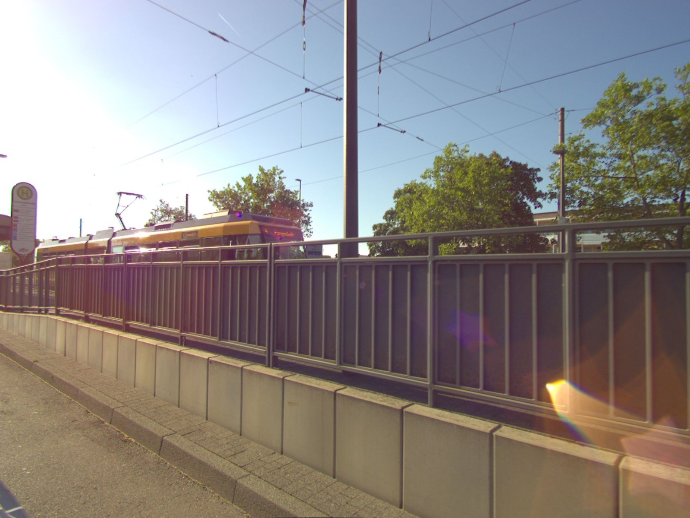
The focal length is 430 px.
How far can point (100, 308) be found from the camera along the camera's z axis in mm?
5657

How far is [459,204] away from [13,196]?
28.8 metres

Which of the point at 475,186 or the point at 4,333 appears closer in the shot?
the point at 4,333

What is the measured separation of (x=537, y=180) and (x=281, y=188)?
25.0 m

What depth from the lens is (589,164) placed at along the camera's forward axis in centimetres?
2471

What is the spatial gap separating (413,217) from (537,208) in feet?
35.5

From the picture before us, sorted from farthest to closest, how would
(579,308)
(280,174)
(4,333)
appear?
(280,174)
(4,333)
(579,308)

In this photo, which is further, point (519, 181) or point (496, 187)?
point (519, 181)

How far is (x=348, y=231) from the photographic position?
3.11 metres

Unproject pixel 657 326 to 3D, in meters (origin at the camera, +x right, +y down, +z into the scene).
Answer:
(1.26, 0.26, 1.81)

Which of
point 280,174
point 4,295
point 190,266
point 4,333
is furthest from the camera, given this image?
point 280,174

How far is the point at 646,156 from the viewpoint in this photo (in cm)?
2466

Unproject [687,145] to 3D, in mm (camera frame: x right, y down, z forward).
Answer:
(16705, -5398, 22041)

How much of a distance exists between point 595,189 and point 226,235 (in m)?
22.2

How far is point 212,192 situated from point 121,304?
135 ft

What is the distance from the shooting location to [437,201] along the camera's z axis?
93.8 ft

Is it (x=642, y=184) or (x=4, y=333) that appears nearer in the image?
(x=4, y=333)

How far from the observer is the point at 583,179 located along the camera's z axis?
78.6 ft

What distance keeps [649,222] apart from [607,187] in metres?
3.89

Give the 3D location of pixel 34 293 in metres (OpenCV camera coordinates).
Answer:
(-6.05, 0.66, 8.04)

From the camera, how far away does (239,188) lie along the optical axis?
152 feet

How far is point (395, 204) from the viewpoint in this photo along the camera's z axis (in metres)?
34.2

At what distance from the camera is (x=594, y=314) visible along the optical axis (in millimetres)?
1943
